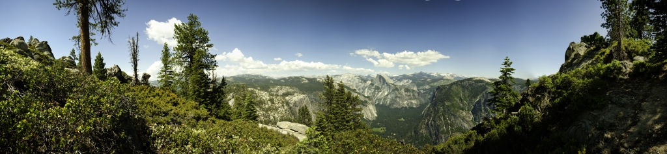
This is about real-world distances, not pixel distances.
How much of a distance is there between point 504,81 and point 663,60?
15.3 meters

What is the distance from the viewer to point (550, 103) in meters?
17.1

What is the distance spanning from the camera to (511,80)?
25625mm

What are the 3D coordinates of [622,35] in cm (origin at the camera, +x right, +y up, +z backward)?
(2337, 335, -1816)

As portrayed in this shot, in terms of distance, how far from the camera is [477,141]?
1961 centimetres

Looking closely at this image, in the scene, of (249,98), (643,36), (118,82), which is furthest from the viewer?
(249,98)

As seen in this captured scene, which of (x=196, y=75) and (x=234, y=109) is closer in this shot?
(x=196, y=75)

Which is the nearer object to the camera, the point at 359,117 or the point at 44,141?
the point at 44,141

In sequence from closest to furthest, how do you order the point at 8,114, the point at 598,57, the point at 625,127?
the point at 8,114 < the point at 625,127 < the point at 598,57

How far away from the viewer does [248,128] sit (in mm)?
17359

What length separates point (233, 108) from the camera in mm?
53062

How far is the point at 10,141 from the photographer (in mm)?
4246

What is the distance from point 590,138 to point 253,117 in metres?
44.2

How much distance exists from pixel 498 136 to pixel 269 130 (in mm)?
19794

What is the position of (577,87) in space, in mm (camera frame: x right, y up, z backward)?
(17049, -706, -15688)

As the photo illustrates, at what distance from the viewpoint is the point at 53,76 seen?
7391 millimetres

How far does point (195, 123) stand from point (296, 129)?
38.5m

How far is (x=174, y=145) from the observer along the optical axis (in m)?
9.13

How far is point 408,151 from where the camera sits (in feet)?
47.7

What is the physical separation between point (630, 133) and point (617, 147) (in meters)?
1.03

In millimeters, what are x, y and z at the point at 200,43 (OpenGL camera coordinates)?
(-16496, 4154, -27797)

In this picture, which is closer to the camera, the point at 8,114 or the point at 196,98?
the point at 8,114

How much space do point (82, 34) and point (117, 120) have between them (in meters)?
10.7
